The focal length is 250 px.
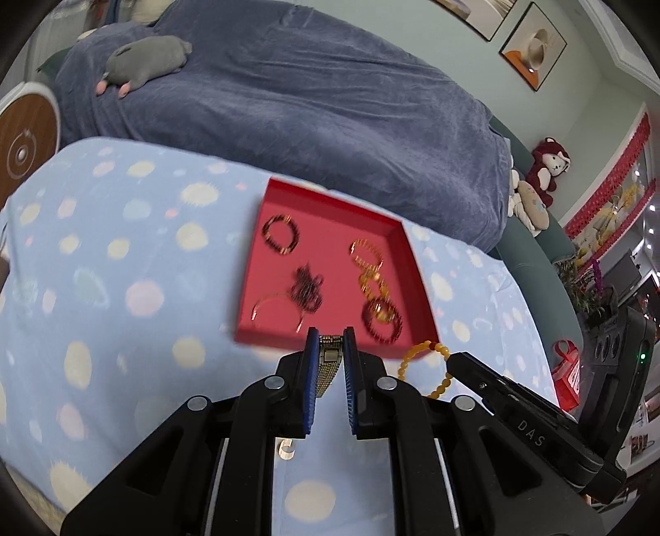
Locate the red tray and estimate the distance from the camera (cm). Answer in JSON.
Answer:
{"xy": [328, 201], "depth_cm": 39.3}

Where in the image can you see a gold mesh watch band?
(329, 363)

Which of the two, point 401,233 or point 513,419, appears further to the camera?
point 401,233

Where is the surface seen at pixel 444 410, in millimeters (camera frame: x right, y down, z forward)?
(35, 44, 64)

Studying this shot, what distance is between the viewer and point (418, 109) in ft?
3.452

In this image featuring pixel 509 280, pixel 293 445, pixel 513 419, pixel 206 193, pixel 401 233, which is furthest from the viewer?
pixel 509 280

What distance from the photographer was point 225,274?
0.283 m

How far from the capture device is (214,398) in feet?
0.640

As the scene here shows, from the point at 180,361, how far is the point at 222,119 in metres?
0.775

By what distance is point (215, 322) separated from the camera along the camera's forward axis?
0.798 feet

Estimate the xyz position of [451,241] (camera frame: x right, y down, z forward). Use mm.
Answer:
(304, -68, 587)

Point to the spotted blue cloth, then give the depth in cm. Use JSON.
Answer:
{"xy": [124, 256], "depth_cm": 23.1}

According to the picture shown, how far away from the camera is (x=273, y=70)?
2.837 ft

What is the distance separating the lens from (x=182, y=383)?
19.0 centimetres

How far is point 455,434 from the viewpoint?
0.173ft

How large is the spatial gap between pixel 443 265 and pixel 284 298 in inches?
13.98

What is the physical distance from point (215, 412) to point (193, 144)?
0.886m

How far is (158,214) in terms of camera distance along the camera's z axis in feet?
0.945

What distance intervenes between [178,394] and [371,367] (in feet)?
0.647

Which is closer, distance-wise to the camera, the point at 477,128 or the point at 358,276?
the point at 358,276
